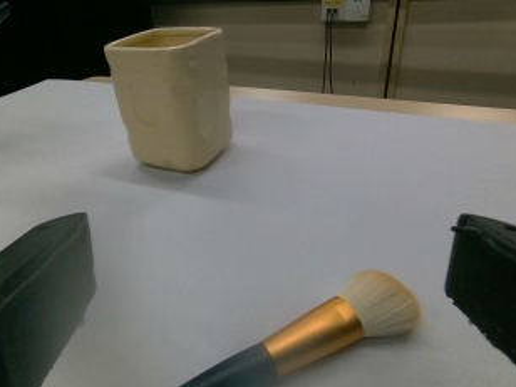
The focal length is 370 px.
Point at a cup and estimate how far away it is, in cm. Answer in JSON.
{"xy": [171, 96], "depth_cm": 28.3}
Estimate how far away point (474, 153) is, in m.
0.316
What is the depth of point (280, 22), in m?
1.459
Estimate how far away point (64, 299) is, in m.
0.076
